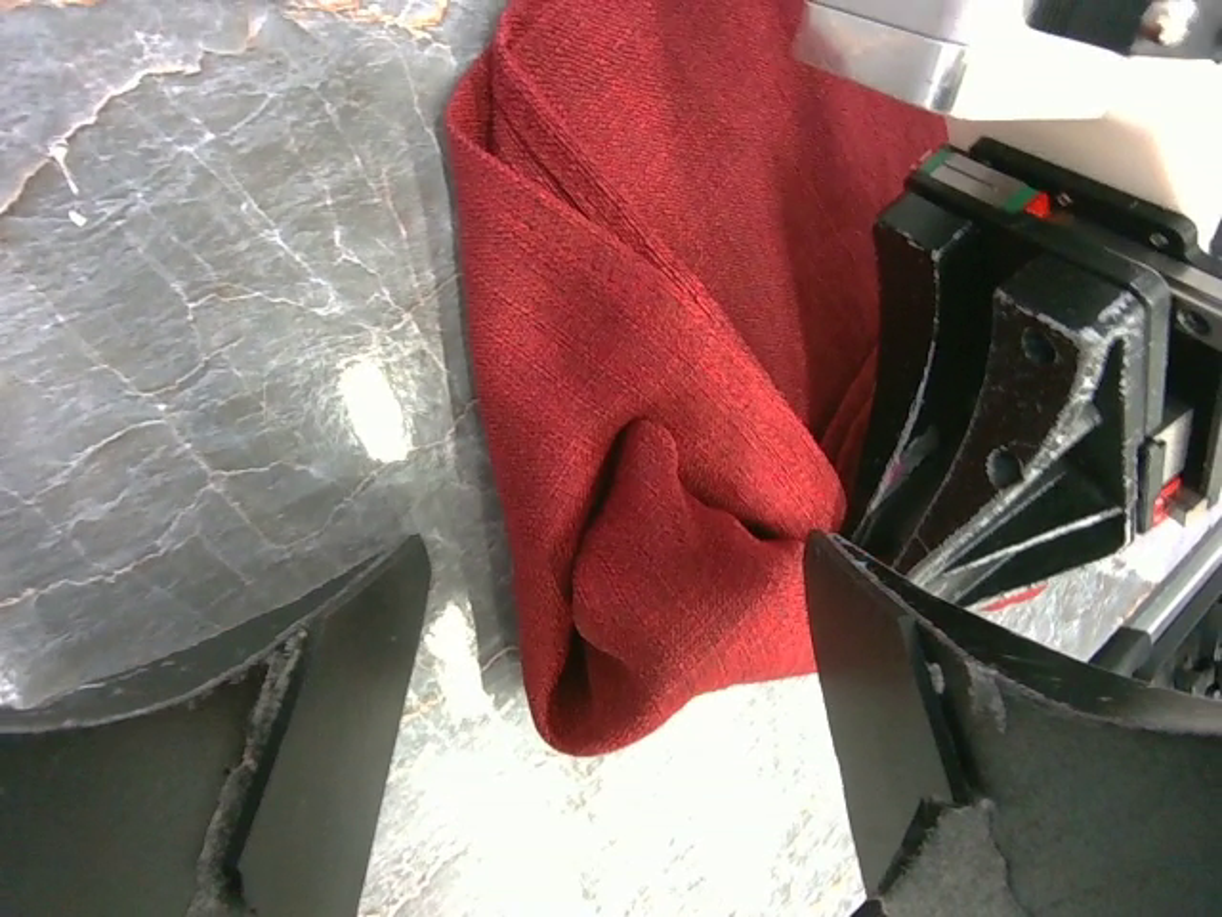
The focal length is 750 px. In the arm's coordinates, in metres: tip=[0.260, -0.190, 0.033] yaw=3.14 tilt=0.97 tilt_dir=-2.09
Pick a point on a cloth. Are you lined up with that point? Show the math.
Cloth: pixel (673, 190)
Where the gripper would land if lowered vertically: (587, 547)
Error right in the picture: about 0.034 m
Error up in the picture: about 0.081 m
Picture right, in the arm's axes = (cos(yaw), sin(yaw)) = (cos(3.14), sin(3.14)) = (-1.000, 0.002)
Picture up, in the arm's axes = (-sin(yaw), cos(yaw)) = (-0.002, -1.000)
Move = error right * picture right + error up * picture up = 0.034 * (-1.000, 0.002) + 0.081 * (-0.002, -1.000) = (-0.034, -0.081) m
New position = tip + move = (0.260, -0.190) + (-0.034, -0.081) = (0.226, -0.271) m
Distance to move = sqrt((-0.034)^2 + (-0.081)^2) = 0.088 m
Lined up (within 0.02 m)? 0.088 >= 0.02, so no
